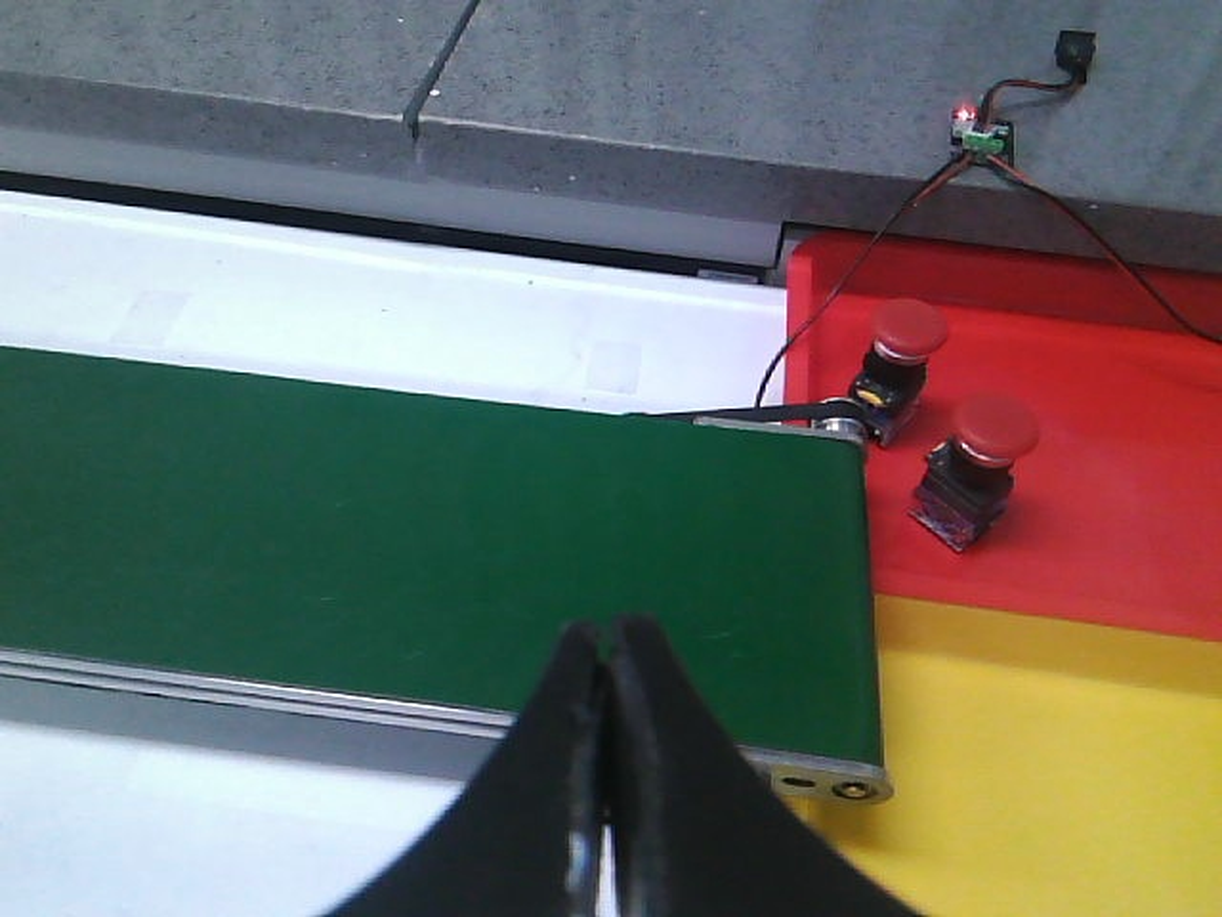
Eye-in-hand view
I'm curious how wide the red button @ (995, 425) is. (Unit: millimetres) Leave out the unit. 36
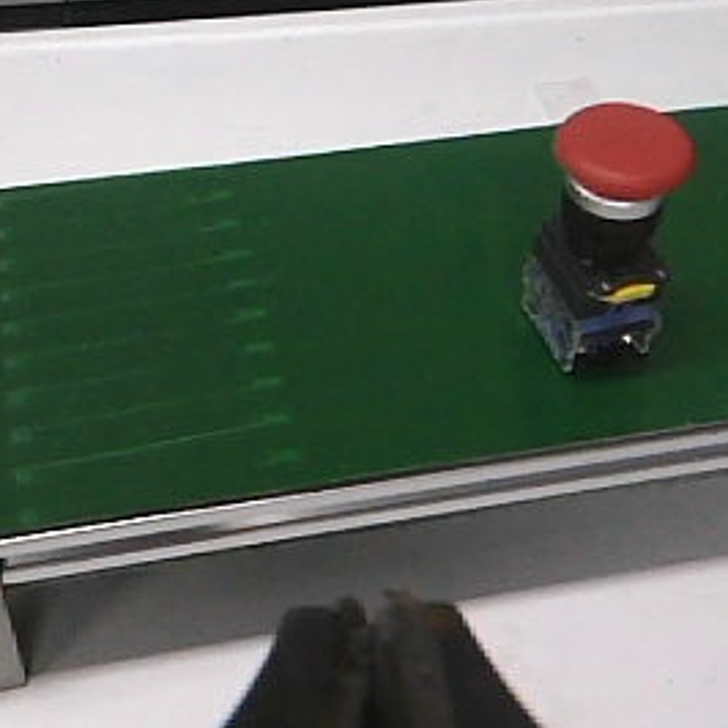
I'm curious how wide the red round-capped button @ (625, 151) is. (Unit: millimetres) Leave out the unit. 37
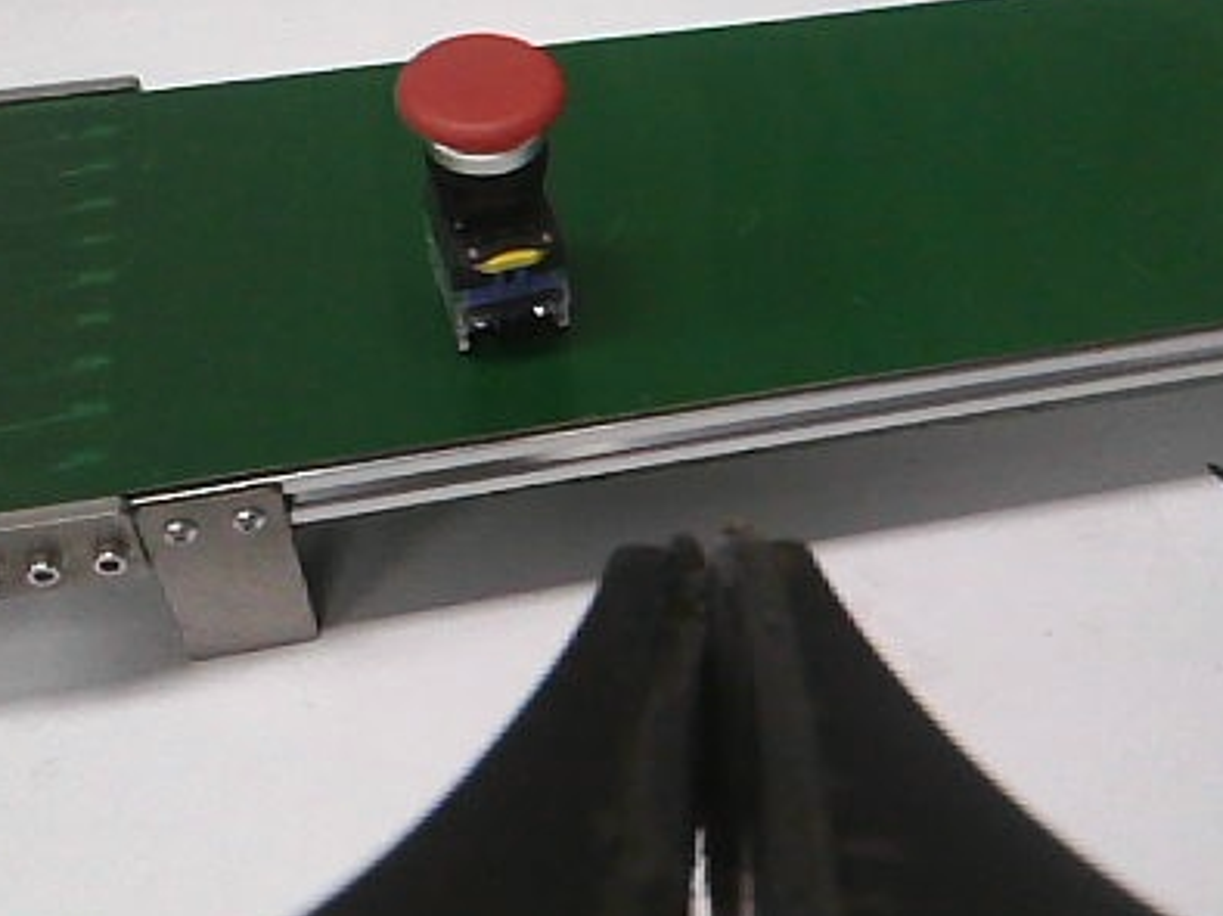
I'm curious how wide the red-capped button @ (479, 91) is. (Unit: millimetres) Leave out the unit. 38
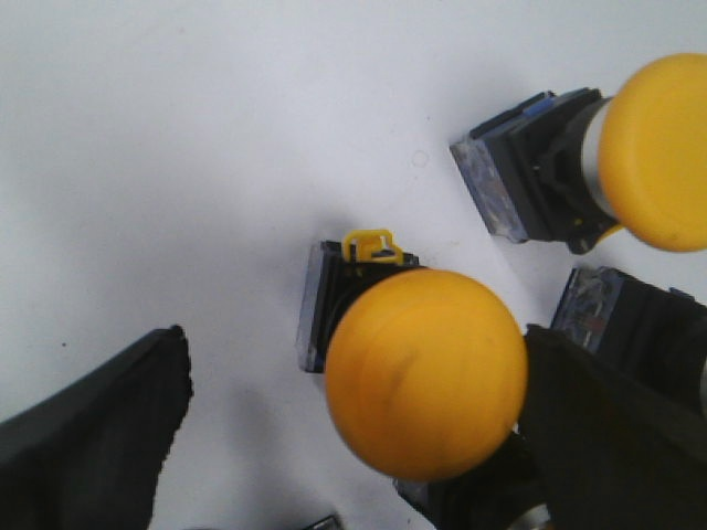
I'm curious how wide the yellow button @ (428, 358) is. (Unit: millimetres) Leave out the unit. 37
